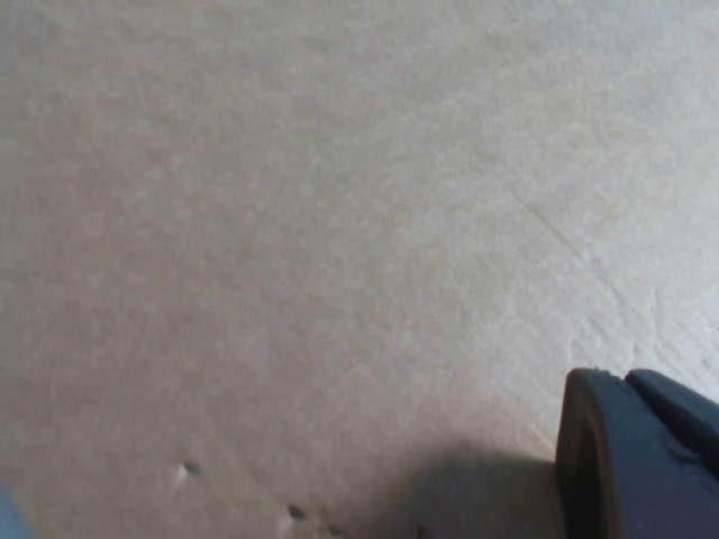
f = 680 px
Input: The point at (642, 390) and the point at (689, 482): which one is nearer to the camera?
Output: The point at (689, 482).
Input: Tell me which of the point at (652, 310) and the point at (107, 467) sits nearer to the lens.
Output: The point at (107, 467).
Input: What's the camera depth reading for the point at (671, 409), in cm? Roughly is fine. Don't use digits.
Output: Ten centimetres.
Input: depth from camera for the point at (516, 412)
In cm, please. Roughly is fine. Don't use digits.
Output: Twelve centimetres.
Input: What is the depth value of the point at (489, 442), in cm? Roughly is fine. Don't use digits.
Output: Twelve centimetres.
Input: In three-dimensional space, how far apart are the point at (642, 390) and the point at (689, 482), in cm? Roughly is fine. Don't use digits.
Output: Three centimetres.
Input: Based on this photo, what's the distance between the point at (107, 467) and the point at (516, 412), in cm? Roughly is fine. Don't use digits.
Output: Seven centimetres.
